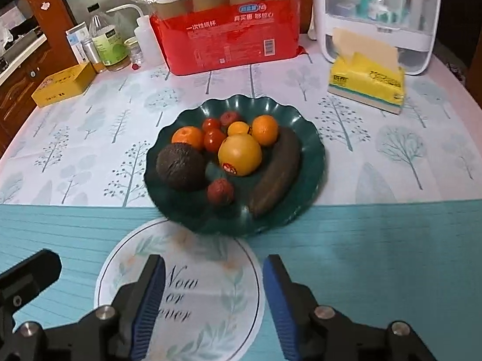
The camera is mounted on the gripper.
### which is nearer, the yellow tissue pack or the small red fruit at (219,191)
small red fruit

### which is nearer, the yellow tin or the green plate
green plate

### Any idea how wide the dark banana is, in m? A rough figure will do. Digits only.
0.04

### Measure the width of the small red fruit at (219,191) from the image. Use m. A rough figure will do. Digits only.
0.03

### Tell me: the small yellow fruit at (239,128) or the dark banana, which is nearer the camera?
dark banana

